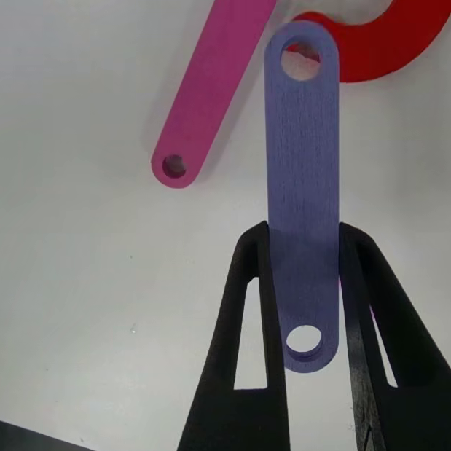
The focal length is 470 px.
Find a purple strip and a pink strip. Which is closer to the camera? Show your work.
Purple strip: pixel (302, 182), depth ≈ 11.6 cm
Pink strip: pixel (206, 87), depth ≈ 16.3 cm
Compare the depths: 11.6 < 16.3
Closer: purple strip
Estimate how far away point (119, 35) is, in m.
0.16
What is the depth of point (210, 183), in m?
0.18
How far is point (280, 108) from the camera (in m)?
0.11
